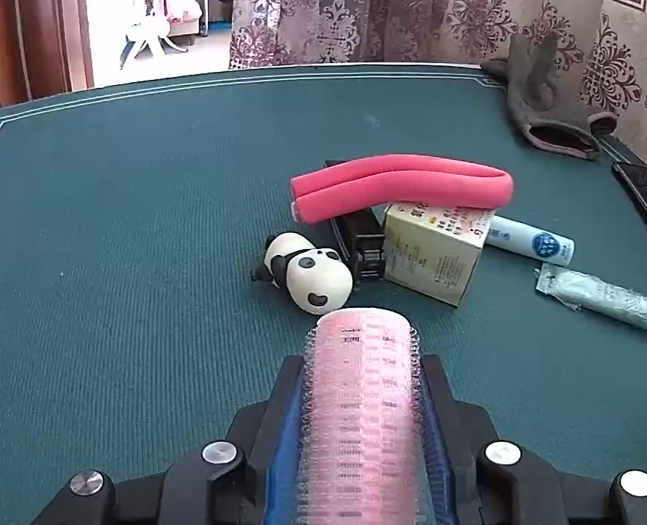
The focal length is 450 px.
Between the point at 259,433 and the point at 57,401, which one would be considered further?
the point at 57,401

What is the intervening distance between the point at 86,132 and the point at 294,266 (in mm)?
276

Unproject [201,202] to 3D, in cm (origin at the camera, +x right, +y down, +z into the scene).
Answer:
(-8.1, -4.0, 28.9)

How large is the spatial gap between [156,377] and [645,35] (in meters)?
0.537

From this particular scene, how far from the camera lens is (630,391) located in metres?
0.190

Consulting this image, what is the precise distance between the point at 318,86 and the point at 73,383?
372mm

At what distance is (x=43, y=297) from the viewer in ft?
0.723

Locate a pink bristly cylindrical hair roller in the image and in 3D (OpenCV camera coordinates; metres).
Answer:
[360,451], at (0.007, 0.041, 0.091)

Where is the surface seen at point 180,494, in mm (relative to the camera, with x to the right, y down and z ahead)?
(-25, 40, 67)

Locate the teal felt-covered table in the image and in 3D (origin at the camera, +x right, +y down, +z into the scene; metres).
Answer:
(65,287), at (-0.149, 0.015, 0.227)

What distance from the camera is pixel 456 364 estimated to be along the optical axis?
0.678 ft

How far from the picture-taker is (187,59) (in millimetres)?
3032

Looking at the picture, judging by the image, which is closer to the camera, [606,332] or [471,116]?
[606,332]

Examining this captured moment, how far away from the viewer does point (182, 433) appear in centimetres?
17.4

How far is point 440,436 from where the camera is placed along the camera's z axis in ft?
0.267

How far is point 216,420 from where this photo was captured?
0.180m

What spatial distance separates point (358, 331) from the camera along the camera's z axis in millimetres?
109

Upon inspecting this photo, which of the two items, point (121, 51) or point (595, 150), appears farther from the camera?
point (121, 51)

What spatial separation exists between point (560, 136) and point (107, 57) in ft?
10.522
